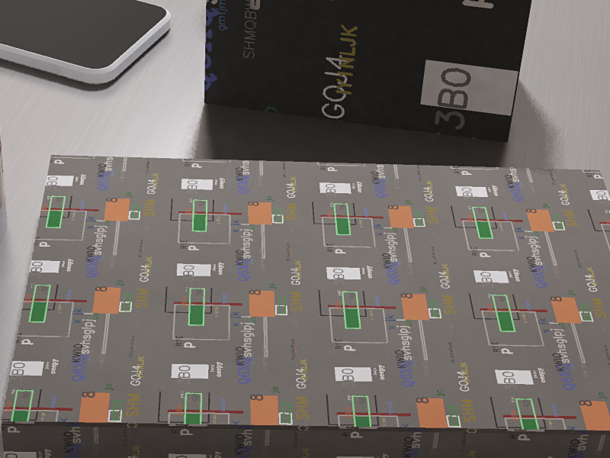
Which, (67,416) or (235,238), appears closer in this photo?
(67,416)

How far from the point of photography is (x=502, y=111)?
24.89 inches

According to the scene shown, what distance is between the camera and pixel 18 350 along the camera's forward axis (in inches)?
19.01

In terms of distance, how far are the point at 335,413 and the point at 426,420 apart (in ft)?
0.098

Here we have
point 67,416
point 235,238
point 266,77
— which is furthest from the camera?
point 266,77

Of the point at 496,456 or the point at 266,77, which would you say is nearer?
the point at 496,456

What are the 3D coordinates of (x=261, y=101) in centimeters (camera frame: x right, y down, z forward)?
(-2.0, -5.7, 64.8)

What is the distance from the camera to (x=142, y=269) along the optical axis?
0.522 meters

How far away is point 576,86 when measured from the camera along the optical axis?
68.6 cm

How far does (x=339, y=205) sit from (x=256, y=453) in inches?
5.05

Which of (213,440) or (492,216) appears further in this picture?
(492,216)

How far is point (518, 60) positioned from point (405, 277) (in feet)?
0.453

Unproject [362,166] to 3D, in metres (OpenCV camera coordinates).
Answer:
(0.023, -0.025, 0.585)

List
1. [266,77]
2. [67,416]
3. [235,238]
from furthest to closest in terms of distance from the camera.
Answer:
[266,77], [235,238], [67,416]

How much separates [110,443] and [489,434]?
0.122 metres

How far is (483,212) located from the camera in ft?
1.849

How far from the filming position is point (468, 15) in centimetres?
60.8

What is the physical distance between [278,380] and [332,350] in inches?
0.96

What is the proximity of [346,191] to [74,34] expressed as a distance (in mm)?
185

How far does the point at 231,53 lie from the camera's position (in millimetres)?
635

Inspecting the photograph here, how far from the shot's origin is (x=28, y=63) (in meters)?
0.668

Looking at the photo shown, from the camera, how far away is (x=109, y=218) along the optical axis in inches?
21.49

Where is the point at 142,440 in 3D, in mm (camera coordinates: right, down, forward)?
(-52, 68, 462)
